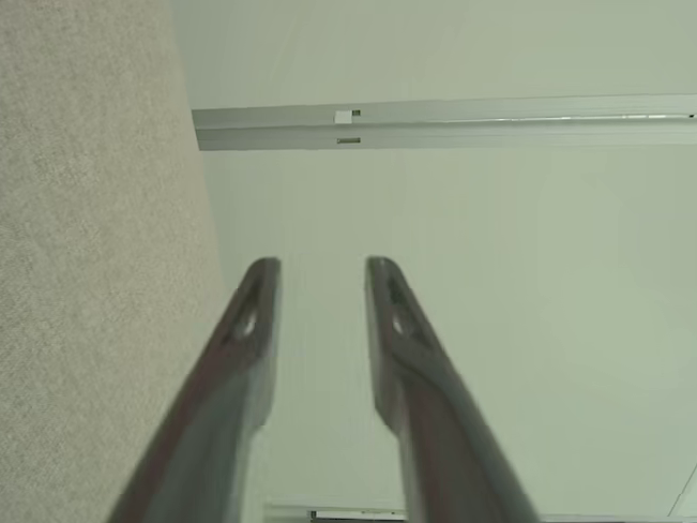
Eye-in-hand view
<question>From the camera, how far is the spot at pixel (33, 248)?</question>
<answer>Approx. 20.0 centimeters</answer>
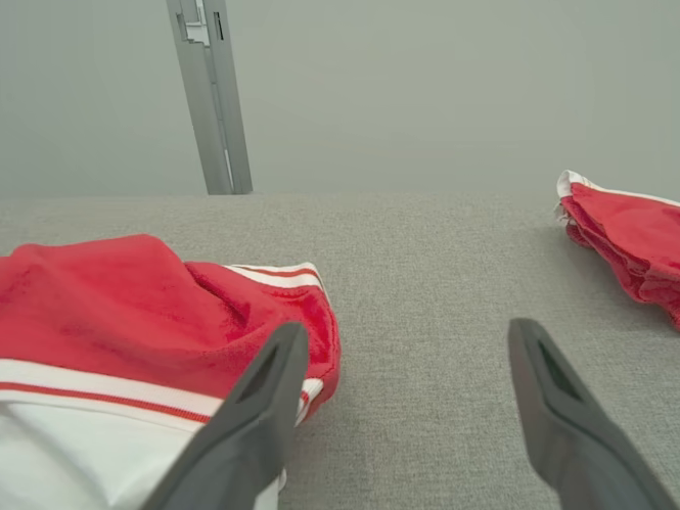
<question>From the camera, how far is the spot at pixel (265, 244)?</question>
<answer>Approx. 39.5 centimeters</answer>
